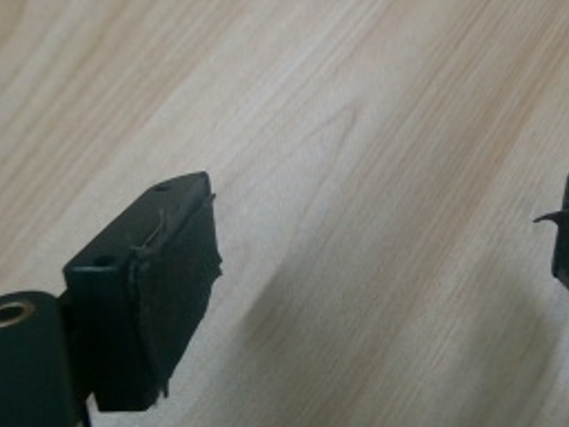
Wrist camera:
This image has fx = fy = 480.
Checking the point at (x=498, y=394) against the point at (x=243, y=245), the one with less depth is the point at (x=498, y=394).
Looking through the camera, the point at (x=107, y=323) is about 7.3 cm away.
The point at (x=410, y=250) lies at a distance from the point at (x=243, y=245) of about 4.2 cm.
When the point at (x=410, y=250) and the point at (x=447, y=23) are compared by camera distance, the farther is the point at (x=447, y=23).
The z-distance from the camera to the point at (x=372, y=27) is 14.6 cm.
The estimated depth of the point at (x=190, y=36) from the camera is 15.7 cm.
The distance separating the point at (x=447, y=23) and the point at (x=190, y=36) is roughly 8.0 cm.
